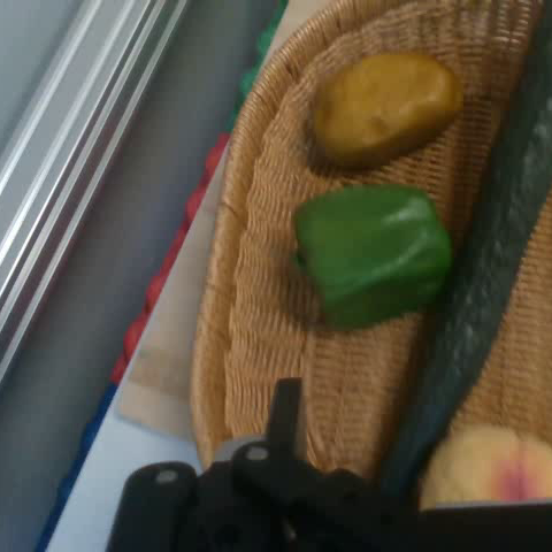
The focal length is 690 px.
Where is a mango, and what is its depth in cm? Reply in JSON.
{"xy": [390, 102], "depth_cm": 39.7}
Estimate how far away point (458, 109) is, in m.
0.410
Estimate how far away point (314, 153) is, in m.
0.438
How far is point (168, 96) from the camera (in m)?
0.718
